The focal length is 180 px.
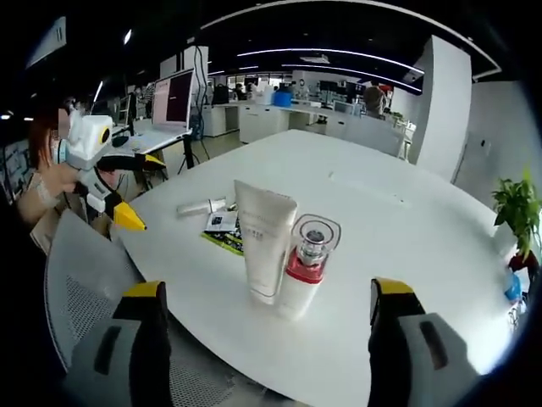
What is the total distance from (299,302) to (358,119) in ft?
4.121

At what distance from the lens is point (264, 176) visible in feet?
1.835

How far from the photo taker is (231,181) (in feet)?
1.752

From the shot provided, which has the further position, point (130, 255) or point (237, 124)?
point (237, 124)

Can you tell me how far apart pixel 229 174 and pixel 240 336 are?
0.476 meters

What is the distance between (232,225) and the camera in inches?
14.48

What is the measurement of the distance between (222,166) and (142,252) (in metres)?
0.412

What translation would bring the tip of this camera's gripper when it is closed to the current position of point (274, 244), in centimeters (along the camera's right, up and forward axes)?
(-0.6, 1.8, 3.0)

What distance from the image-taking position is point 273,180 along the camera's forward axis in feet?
1.787

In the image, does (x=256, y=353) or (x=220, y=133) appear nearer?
(x=256, y=353)

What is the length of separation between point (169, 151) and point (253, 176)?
178.2cm

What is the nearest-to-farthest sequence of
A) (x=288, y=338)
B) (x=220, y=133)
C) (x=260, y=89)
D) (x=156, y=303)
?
(x=156, y=303) → (x=288, y=338) → (x=260, y=89) → (x=220, y=133)

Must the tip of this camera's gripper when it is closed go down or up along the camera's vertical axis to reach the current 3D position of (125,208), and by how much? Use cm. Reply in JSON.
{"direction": "up", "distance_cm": 4.9}

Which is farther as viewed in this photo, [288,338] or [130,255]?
[130,255]

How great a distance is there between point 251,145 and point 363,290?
0.756 m

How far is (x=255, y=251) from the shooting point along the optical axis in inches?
6.87

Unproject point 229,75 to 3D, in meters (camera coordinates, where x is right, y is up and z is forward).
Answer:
(-1.231, 3.909, 4.348)

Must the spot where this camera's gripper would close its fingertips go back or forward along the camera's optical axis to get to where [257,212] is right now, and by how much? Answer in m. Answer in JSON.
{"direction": "forward", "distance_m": 0.024}

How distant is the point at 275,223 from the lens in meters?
0.146

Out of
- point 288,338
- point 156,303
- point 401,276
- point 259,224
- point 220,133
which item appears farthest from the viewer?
point 220,133

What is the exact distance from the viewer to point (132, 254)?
0.282 metres

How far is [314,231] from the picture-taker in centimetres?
13.9

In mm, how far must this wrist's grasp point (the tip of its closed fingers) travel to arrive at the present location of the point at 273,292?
107

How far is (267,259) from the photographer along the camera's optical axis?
0.172m

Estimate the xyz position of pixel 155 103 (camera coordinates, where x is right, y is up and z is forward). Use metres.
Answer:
(-0.528, 0.464, 0.608)

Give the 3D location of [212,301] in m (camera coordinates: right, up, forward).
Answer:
(-0.086, -0.150, 0.233)

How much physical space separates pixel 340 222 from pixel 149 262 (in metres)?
0.419
